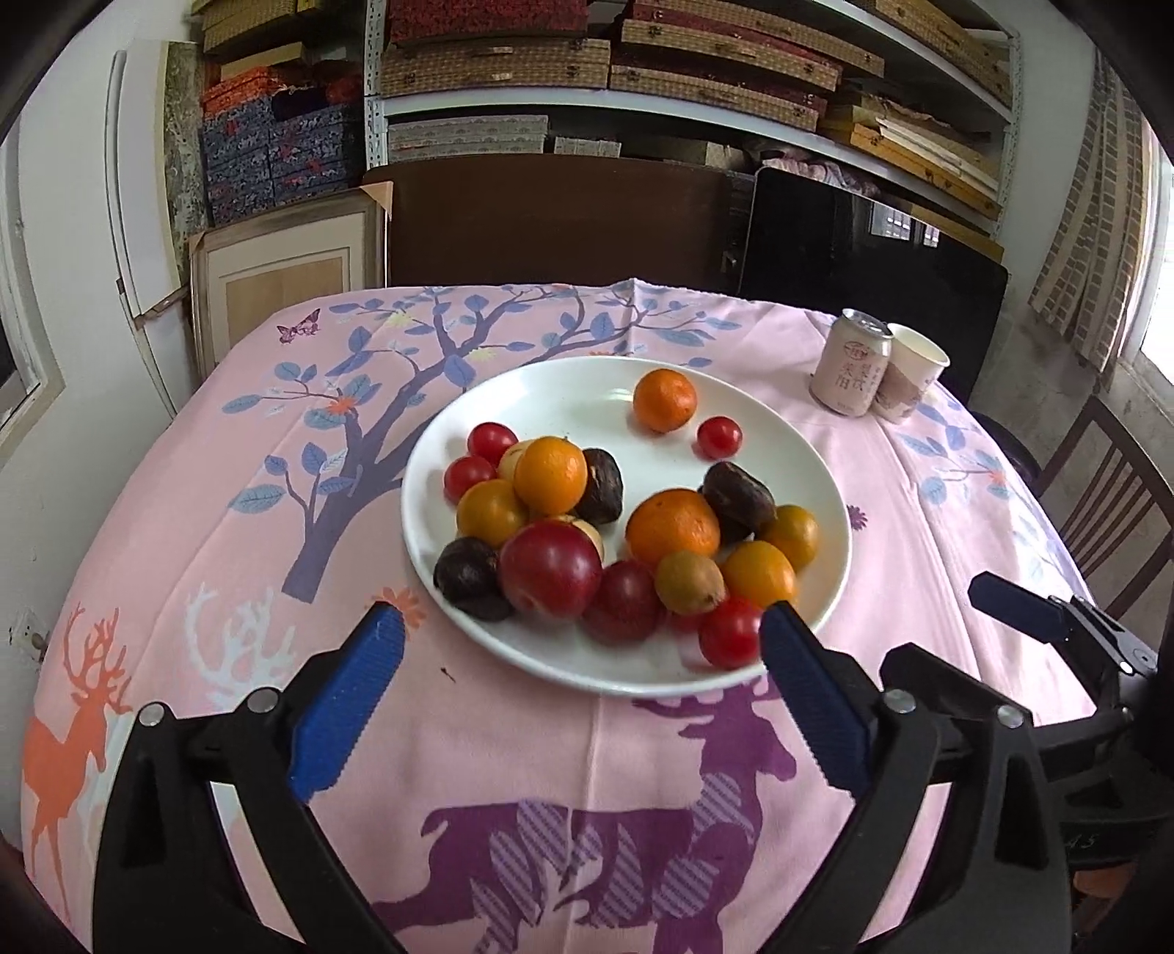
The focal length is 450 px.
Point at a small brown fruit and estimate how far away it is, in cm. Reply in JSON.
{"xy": [688, 581], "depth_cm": 16.8}
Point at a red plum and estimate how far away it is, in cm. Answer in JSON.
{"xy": [551, 569], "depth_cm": 16.3}
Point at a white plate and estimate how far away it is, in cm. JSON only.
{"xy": [529, 396], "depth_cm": 31.5}
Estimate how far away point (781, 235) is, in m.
0.865
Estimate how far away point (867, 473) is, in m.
0.316
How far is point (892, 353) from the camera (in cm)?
33.7
